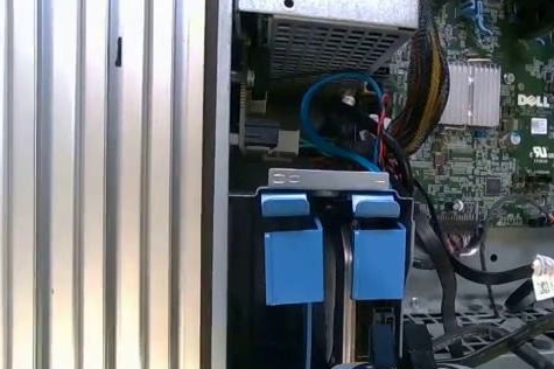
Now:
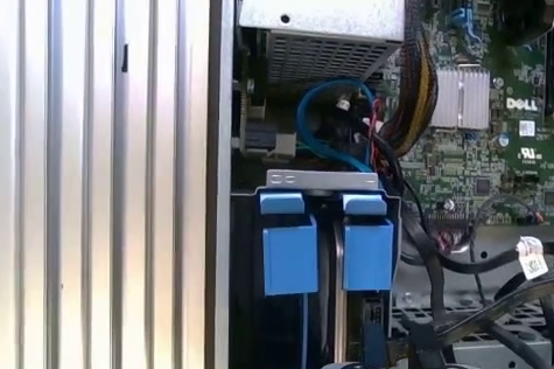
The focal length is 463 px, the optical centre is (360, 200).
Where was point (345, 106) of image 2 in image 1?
[350, 102]
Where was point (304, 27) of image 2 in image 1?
[310, 12]
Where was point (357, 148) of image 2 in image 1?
[363, 146]
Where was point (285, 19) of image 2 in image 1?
[288, 3]
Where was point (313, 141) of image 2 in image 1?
[317, 139]
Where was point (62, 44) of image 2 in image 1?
[52, 37]
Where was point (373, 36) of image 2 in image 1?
[385, 23]
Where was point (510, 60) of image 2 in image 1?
[521, 54]
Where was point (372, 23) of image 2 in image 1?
[384, 9]
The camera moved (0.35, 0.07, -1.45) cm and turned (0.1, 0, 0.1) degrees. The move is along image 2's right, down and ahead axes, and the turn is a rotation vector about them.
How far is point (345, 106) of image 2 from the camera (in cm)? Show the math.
In image 1: (350, 102)
Lens distortion: small
Corrected for the turn = (350, 102) rotated by (-0.1, 0, -0.1) degrees = (350, 103)
Disparity in x = 350 - 345 = 5 px, too small to triangulate
Estimated depth ≈ 25.0 cm
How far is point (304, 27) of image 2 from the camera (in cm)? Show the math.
In image 1: (310, 12)
Lens distortion: small
Corrected for the turn = (310, 12) rotated by (-0.1, 0, -0.1) degrees = (310, 13)
Disparity in y = 13 - 27 = -14 px
Pixels from centre = 13 - 200 = -187 px
Depth = (focal length × move down - pixels from centre × move ahead) / disparity = (463 × 0.07 - (-187) × (-1.45)) / (-14) = (32.41 - 271.15) / (-14) = -238.74 / (-14) = 17.1 cm
